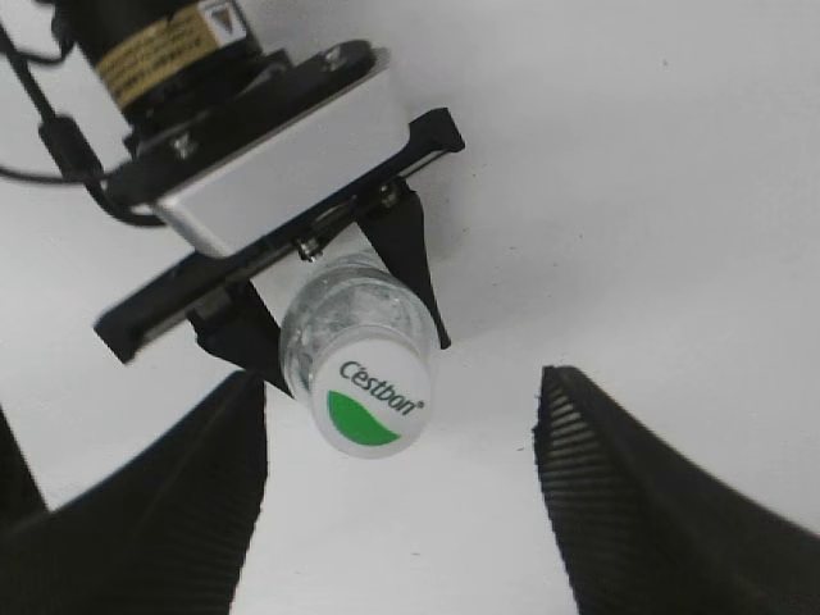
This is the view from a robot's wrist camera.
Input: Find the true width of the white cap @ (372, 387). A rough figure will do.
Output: Approx. 3 centimetres
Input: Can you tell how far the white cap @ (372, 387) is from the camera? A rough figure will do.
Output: Approx. 16 centimetres
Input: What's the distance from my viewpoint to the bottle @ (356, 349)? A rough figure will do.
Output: Approx. 15 centimetres
